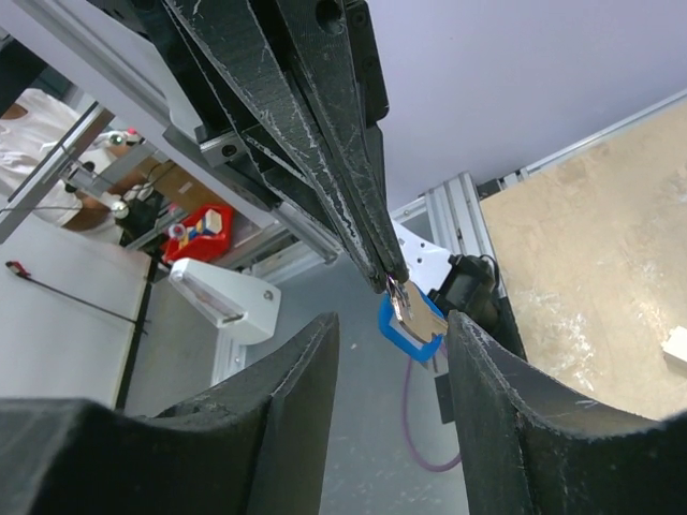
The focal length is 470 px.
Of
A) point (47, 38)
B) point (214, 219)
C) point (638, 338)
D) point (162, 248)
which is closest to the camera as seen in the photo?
point (638, 338)

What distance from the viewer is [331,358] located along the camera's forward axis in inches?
5.22

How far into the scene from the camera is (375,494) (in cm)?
60.0

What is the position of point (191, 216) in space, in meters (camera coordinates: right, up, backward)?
(-0.400, 0.109, -1.293)

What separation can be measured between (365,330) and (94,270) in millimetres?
2562

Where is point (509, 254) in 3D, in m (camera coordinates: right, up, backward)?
(0.247, 0.004, -0.671)

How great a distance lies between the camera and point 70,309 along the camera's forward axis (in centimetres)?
261.6

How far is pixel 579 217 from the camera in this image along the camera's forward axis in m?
0.630

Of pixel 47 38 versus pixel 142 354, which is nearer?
pixel 47 38

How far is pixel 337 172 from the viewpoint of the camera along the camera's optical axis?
5.62 inches

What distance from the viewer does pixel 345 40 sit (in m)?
0.139

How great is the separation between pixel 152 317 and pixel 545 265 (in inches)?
108.13

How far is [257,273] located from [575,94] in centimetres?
70.1

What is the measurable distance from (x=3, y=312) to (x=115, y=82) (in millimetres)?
2186

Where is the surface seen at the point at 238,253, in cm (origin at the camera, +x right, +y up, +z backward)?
(-24.9, 0.8, -116.1)

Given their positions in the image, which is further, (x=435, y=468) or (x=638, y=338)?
(x=435, y=468)

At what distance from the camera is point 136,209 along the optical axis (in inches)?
62.73

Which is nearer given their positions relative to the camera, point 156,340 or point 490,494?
point 490,494

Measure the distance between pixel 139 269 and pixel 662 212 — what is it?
3092 mm

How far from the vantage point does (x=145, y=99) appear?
663 millimetres

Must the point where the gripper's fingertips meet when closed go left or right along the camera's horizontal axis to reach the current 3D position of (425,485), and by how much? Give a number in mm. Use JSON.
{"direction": "right", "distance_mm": 88}

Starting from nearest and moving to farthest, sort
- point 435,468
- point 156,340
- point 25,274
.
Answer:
1. point 435,468
2. point 25,274
3. point 156,340

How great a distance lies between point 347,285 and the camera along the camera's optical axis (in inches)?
32.88

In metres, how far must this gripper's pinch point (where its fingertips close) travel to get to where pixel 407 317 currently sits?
0.018

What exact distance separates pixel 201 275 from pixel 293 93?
699 mm

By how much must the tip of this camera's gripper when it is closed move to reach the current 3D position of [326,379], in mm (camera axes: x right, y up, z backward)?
(-18, -4, 25)

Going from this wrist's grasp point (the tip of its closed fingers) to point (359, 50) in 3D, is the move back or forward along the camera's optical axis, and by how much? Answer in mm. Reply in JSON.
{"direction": "forward", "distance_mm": 28}
